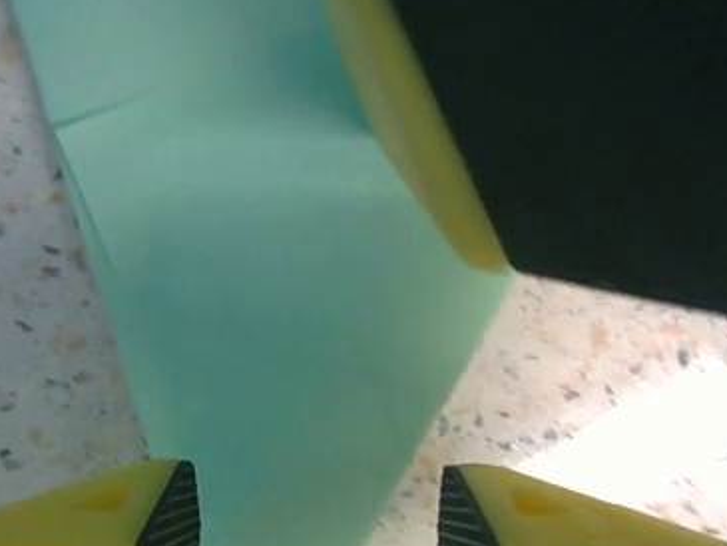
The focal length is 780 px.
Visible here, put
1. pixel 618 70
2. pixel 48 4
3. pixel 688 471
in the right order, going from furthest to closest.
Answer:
pixel 688 471
pixel 48 4
pixel 618 70

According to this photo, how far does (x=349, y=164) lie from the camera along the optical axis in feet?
0.381

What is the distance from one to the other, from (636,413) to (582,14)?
0.304 ft

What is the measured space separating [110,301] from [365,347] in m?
0.039

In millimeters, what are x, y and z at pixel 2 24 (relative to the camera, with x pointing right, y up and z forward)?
(-52, 36, 107)

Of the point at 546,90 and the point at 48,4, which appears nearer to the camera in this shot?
the point at 546,90

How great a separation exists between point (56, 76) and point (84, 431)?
0.171 ft

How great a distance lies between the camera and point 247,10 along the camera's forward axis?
0.112 metres

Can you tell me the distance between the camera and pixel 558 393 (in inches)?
4.87

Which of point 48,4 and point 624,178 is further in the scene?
point 48,4

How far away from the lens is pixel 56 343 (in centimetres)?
11.2

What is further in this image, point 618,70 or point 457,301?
point 457,301

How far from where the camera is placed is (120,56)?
109 millimetres

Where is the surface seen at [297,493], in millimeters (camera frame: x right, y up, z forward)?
(-10, -33, 119)

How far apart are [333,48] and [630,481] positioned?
0.267 feet

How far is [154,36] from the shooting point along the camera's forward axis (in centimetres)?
11.0

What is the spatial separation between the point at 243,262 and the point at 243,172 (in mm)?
13

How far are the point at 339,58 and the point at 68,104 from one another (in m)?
0.041

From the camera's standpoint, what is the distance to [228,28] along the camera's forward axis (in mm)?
111

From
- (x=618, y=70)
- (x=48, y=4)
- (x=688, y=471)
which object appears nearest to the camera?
(x=618, y=70)

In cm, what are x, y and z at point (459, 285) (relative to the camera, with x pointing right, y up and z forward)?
(1.4, -0.2, 12.0)

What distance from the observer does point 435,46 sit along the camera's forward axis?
2.18 inches

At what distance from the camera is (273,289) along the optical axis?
0.380 feet
